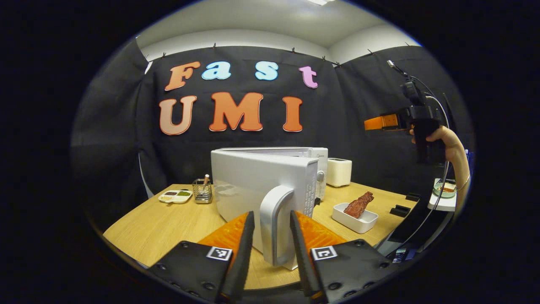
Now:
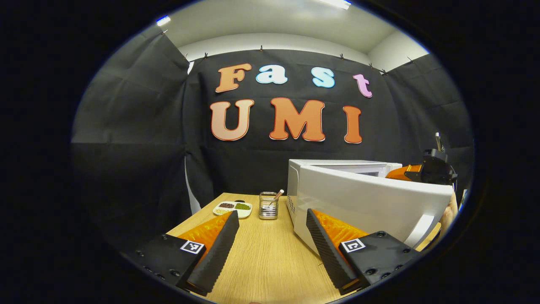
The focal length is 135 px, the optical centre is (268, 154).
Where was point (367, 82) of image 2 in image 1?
[314, 73]
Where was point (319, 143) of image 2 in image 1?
[257, 133]
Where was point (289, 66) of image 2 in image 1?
[235, 61]
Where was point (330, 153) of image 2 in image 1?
[269, 142]
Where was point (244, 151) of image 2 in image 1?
[187, 144]
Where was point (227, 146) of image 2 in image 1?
[173, 140]
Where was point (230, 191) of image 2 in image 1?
[180, 182]
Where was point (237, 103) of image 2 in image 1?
[182, 99]
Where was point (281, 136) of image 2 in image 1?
[220, 127]
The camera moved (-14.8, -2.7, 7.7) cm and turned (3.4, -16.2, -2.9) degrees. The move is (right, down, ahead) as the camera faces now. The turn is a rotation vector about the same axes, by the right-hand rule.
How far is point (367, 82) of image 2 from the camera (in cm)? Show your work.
In image 1: (314, 73)
Lens distortion: too large to triangulate
Depth by eye ≈ 80.3 cm
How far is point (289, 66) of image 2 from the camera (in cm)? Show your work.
In image 1: (235, 61)
Lens distortion: too large to triangulate
Depth by eye ≈ 85.3 cm
